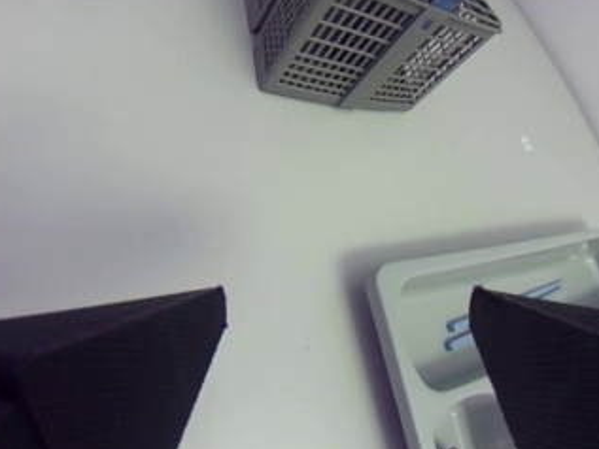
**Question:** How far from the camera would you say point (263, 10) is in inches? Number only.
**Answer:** 11.4

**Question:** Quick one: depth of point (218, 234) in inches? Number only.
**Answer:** 9.6

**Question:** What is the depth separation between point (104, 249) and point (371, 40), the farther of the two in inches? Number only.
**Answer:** 1.7

